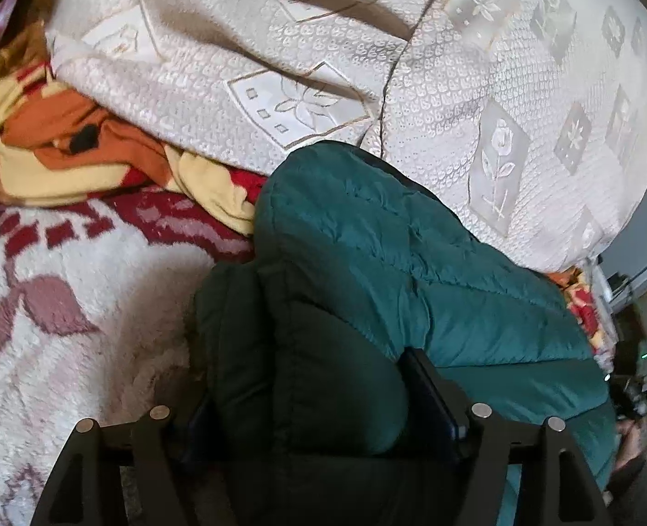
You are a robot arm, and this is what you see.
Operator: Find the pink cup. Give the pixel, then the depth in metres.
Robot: no pink cup in this image
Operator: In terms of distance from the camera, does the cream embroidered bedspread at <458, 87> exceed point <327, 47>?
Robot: yes
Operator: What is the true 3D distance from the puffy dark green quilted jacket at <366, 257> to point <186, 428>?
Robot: 0.092m
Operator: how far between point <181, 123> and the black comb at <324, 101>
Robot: not found
